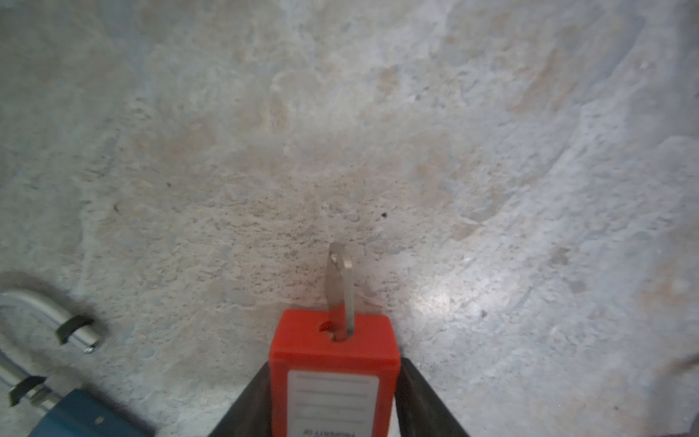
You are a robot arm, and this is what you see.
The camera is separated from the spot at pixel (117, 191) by 8.2 cm.
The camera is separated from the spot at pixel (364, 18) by 6.8 cm.
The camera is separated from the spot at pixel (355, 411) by 7.5 cm.
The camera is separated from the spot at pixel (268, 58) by 7.1 cm.
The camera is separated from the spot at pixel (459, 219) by 8.1 cm.
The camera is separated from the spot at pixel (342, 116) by 7.4 cm.
